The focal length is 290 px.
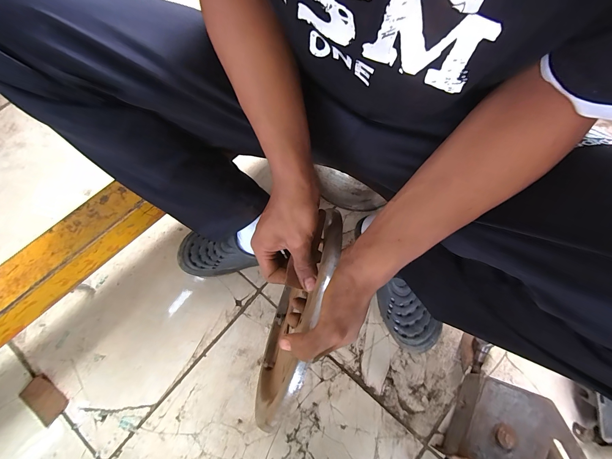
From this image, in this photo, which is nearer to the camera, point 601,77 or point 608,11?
point 608,11

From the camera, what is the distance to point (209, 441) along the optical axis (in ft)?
1.641

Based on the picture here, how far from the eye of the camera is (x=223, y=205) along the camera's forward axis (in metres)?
0.458

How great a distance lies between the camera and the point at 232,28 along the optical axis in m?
0.292

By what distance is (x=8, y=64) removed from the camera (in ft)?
0.946

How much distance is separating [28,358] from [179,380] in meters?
0.295

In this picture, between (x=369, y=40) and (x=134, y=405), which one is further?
(x=134, y=405)

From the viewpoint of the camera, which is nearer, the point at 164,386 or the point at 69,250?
the point at 69,250

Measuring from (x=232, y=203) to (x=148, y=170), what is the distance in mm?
126

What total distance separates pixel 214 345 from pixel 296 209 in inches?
15.25

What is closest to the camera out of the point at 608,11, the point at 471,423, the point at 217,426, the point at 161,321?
the point at 608,11

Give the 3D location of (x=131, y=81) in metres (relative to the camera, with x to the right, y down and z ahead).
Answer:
(-0.198, -0.168, 0.327)

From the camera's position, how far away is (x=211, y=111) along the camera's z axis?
0.393m

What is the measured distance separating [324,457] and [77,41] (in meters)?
0.667

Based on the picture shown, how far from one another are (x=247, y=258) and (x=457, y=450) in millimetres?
449

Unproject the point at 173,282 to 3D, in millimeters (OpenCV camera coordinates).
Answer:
(-274, 110, 597)

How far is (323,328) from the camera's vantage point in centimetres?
26.1

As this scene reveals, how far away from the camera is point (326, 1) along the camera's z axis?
0.731 feet

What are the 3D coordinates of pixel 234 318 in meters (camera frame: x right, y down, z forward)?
(-0.142, 0.177, 0.572)

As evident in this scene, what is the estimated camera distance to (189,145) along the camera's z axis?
395 mm

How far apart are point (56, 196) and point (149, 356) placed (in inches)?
16.53

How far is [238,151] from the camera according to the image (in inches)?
17.33

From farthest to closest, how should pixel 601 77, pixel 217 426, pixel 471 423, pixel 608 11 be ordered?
pixel 217 426
pixel 471 423
pixel 601 77
pixel 608 11
